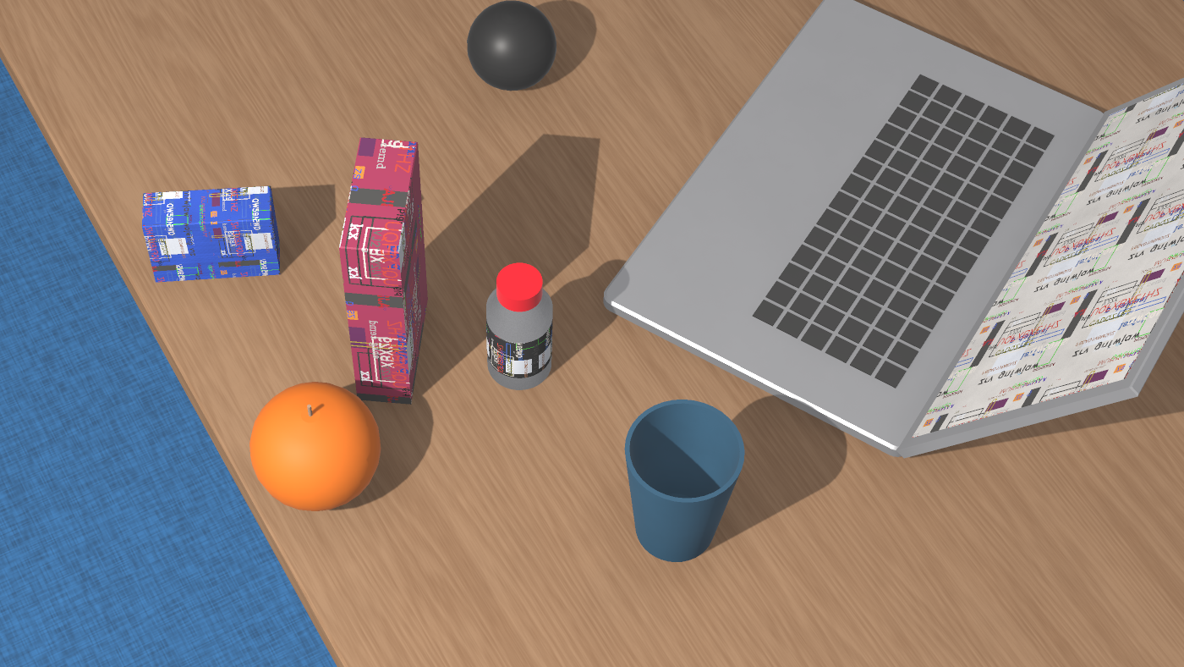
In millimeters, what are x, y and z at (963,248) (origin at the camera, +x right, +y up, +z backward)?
(264, 60, -1465)

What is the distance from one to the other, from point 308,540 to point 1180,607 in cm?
56.3

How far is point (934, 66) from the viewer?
5.125ft

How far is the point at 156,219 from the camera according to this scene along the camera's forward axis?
4.570 ft

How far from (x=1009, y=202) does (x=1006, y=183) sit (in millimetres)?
17

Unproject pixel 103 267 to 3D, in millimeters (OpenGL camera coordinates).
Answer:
(-604, 81, -2546)

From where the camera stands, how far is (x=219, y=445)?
138.0cm

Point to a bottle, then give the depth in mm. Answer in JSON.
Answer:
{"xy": [519, 328], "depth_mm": 1344}

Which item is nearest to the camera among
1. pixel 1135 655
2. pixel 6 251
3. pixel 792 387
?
pixel 1135 655

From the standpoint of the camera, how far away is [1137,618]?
51.85 inches

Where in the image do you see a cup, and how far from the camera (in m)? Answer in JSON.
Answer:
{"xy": [681, 467], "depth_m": 1.333}

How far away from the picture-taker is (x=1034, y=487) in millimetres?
1369

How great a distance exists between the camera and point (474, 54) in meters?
1.51

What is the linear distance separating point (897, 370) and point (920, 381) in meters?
0.02

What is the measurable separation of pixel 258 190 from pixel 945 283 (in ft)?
1.58

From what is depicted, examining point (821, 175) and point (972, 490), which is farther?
point (821, 175)

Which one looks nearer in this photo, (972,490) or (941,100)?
(972,490)

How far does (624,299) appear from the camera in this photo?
56.36 inches

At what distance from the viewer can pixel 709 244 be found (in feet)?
4.79
